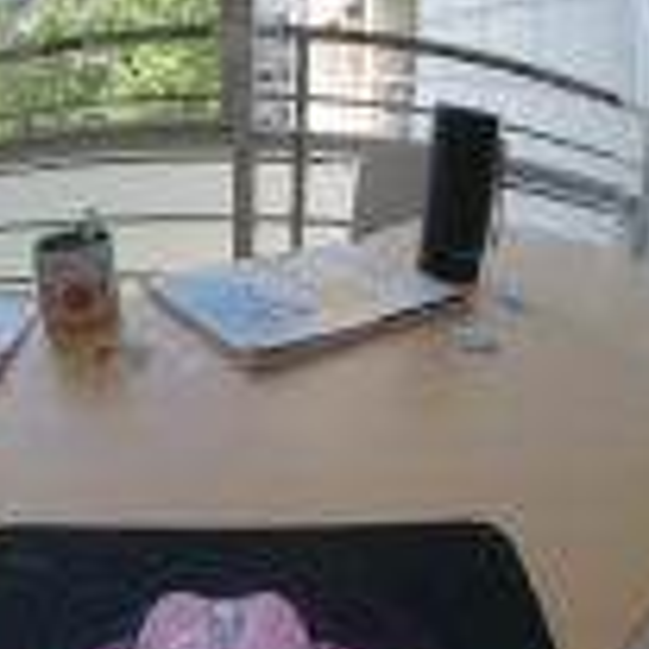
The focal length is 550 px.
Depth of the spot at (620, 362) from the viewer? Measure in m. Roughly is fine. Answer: ~0.54 metres
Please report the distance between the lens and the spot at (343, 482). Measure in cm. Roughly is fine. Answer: ~32 centimetres
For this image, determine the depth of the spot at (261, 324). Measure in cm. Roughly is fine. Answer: ~48 centimetres
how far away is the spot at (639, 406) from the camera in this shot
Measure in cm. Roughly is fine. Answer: ~46 centimetres
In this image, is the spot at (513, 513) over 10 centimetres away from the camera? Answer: yes
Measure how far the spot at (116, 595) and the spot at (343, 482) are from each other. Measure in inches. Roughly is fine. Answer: ~6 inches
